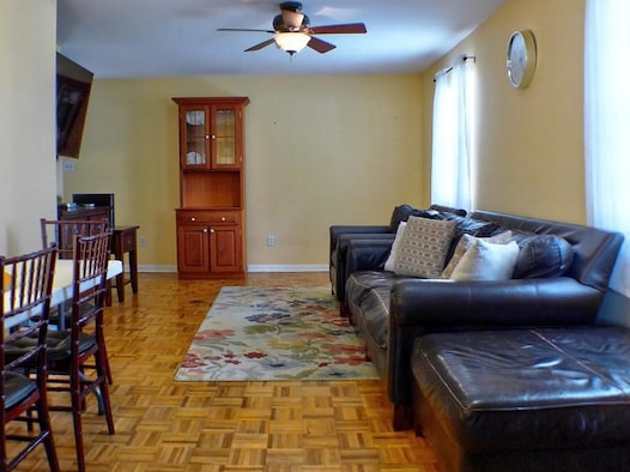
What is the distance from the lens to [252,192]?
19.9 ft

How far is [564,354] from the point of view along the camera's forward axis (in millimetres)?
1854

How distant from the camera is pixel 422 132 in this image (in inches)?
239

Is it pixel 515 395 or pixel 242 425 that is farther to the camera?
pixel 242 425

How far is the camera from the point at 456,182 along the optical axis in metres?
4.49

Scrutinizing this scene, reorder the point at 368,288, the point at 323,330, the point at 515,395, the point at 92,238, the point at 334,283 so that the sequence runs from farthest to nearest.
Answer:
the point at 334,283 > the point at 323,330 > the point at 368,288 > the point at 92,238 > the point at 515,395

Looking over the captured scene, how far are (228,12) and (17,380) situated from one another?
2.92m

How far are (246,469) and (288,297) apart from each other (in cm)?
281

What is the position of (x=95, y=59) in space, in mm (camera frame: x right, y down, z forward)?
(-2209, -1775, 4885)

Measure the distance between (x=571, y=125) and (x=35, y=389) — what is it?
281 cm

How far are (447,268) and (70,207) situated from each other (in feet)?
10.0

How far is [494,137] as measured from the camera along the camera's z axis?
3816mm

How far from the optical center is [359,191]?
614 cm

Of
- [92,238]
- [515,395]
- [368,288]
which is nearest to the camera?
[515,395]

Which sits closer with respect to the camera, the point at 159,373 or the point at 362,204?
the point at 159,373

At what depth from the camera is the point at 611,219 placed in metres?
2.35

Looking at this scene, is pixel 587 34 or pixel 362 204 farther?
pixel 362 204

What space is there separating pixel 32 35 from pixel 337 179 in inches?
150

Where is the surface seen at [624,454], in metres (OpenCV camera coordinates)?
(0.92, 0.65, 1.57)

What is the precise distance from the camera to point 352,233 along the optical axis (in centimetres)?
440

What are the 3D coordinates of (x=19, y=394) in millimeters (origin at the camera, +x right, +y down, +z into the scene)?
(-916, 492, 1528)

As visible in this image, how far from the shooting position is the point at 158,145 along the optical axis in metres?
6.01

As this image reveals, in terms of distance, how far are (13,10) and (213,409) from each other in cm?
241
